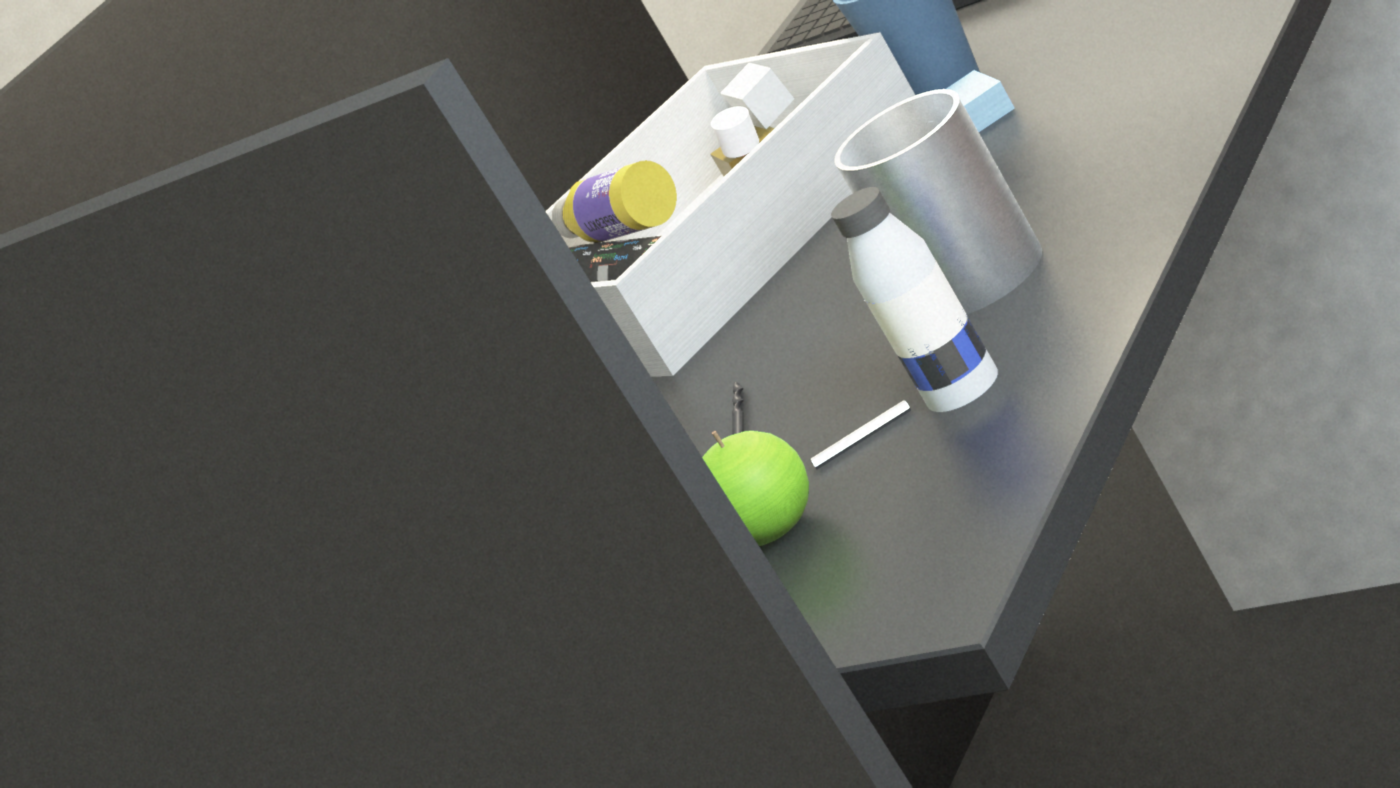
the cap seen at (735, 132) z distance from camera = 184 cm
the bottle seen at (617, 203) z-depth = 178 cm
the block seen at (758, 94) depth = 187 cm
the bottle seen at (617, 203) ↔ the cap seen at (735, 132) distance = 12 cm
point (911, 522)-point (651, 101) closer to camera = Point (911, 522)
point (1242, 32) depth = 168 cm
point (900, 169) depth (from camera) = 150 cm
